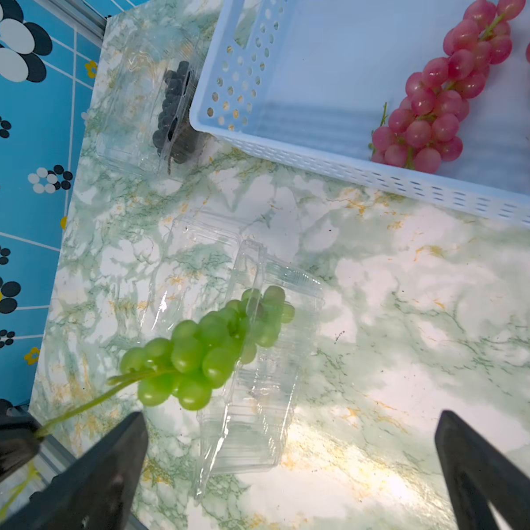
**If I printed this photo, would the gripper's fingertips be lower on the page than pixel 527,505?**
no

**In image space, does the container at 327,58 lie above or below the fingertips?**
above

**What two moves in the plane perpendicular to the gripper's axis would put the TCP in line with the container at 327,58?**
right by 4.4 cm / up by 12.7 cm

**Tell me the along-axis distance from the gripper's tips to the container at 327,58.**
31.2 cm

